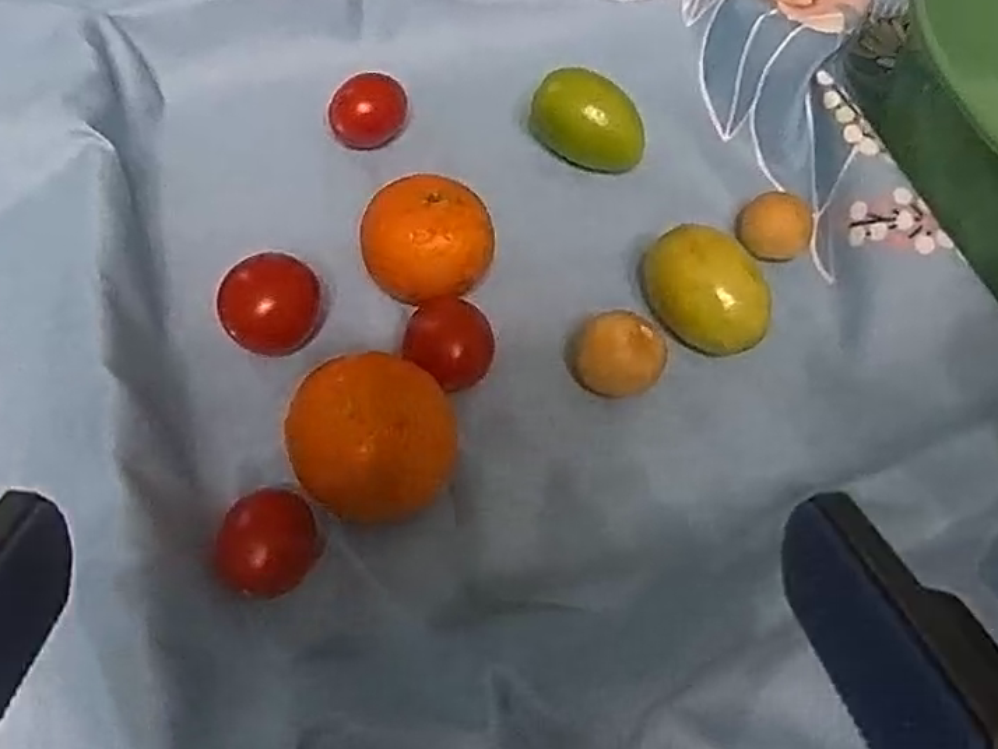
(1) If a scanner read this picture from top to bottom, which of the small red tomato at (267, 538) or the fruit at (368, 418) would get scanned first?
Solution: The fruit.
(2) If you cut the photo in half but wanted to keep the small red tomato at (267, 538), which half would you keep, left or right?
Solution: Left.
